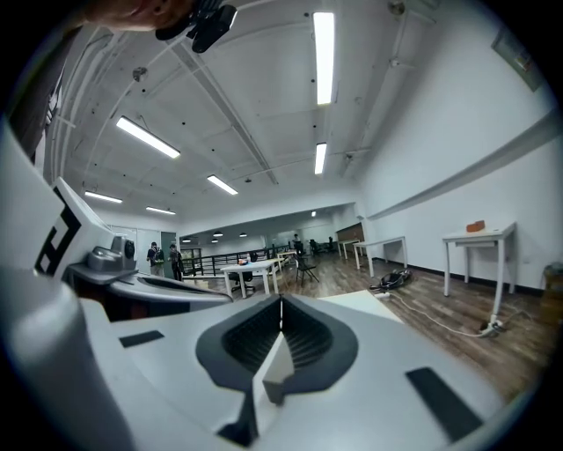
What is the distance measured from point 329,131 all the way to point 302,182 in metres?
2.221

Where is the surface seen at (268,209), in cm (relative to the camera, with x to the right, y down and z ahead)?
(-50.8, -72.9, 480.1)

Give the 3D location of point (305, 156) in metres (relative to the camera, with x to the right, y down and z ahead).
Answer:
(0.664, -2.100, 3.524)

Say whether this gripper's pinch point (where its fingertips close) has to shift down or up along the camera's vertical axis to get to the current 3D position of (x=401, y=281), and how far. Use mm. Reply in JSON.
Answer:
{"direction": "down", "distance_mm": 795}

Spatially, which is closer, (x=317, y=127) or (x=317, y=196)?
(x=317, y=127)

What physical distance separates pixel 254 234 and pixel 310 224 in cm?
232.0

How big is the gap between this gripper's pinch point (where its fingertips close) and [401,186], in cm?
323.0

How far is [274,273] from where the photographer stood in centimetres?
248.4

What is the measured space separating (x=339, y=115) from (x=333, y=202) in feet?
9.027

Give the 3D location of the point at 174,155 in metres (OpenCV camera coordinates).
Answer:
(-1.879, -1.284, 1.760)

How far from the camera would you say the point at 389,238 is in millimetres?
2883

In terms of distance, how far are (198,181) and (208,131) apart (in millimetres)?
2207

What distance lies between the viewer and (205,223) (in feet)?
16.605

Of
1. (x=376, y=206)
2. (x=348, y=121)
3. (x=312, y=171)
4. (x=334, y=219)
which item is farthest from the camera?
(x=334, y=219)

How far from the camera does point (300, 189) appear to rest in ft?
15.317

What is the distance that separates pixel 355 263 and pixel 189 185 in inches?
245.56

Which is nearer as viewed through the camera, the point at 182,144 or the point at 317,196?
the point at 182,144

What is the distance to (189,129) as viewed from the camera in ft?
6.669

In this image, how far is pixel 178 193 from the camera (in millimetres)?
4267

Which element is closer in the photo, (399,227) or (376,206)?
(399,227)

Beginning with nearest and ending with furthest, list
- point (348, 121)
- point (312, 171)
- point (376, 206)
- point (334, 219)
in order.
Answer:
point (348, 121) → point (376, 206) → point (312, 171) → point (334, 219)

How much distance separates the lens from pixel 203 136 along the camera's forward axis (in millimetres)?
2358

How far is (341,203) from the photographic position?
4.339m

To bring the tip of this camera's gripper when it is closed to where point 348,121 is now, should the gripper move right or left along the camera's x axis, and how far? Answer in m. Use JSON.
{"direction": "right", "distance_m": 1.417}

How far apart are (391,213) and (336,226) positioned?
9.006 ft

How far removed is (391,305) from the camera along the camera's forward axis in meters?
1.283

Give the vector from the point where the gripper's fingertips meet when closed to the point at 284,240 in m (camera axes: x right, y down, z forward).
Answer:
(0.087, 0.437, 5.405)
